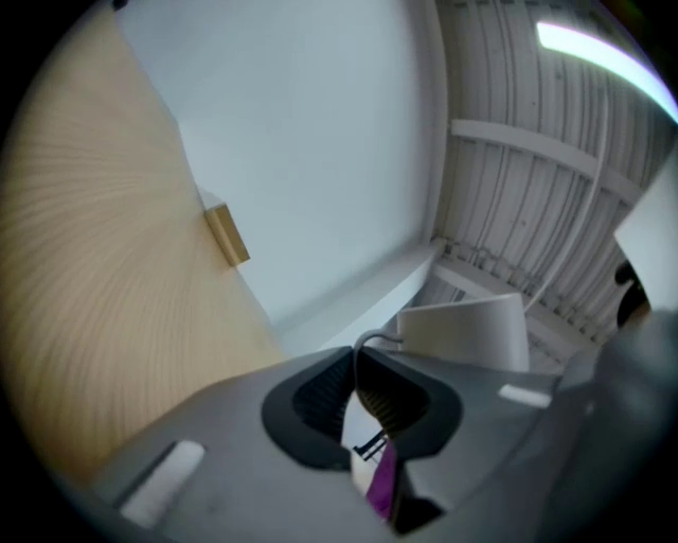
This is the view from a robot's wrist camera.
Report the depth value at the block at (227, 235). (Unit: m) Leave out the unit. 0.482
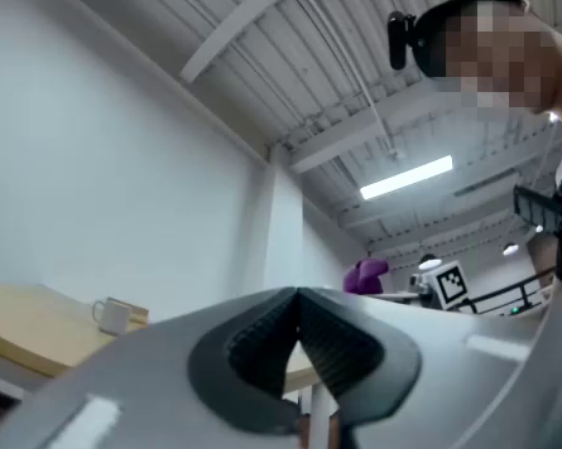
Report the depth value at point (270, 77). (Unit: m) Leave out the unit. 1.559
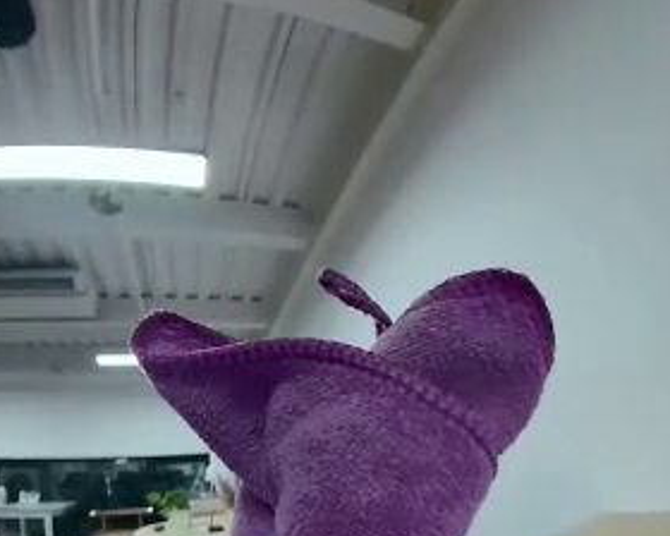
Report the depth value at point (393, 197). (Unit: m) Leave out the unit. 1.885
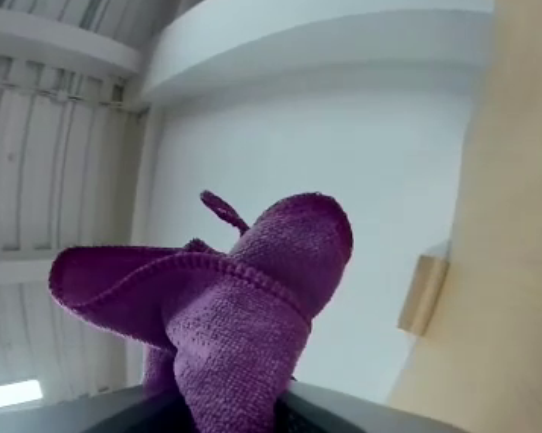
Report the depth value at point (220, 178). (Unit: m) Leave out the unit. 1.228
